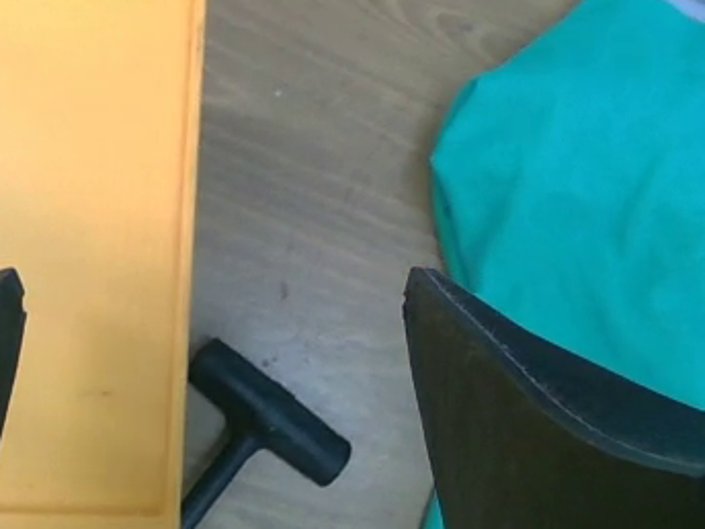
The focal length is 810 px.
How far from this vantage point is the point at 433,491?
1.178ft

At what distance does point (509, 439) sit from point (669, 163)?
262mm

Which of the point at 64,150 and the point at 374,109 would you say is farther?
the point at 374,109

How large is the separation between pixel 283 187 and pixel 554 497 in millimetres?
282

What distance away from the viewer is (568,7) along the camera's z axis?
1.312ft

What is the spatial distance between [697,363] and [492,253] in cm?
8.3

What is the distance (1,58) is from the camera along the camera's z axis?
192 mm

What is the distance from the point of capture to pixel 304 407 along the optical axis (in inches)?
13.38

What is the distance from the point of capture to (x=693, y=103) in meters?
0.340

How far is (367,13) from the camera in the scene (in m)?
0.374

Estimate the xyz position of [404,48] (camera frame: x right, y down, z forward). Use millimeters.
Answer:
(24, -102, 377)

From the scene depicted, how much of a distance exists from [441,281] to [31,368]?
0.107m

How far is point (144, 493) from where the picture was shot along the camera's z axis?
191 millimetres

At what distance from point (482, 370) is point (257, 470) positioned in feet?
0.833

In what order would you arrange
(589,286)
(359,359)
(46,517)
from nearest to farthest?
1. (46,517)
2. (589,286)
3. (359,359)

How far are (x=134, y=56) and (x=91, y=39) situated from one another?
1.2 cm

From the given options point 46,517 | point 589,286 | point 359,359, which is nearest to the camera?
point 46,517

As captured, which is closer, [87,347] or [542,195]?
[87,347]

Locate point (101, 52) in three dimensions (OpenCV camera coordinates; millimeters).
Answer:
(-65, -55, 198)

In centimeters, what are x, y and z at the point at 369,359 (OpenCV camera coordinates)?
(0.7, 4.1, 35.8)

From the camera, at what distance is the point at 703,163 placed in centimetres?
33.3

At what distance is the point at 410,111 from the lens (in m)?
0.375

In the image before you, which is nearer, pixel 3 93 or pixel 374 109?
pixel 3 93
